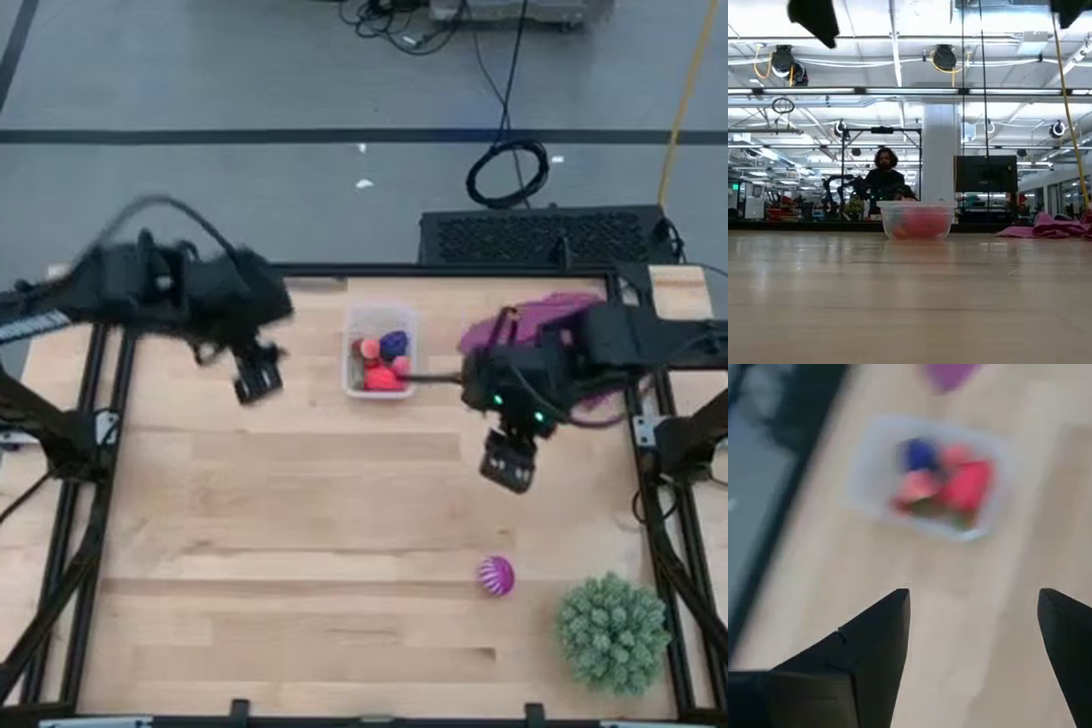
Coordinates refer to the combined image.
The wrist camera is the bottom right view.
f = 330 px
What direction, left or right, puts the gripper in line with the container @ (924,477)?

Left

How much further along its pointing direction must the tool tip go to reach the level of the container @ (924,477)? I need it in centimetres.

Approximately 27.4 cm

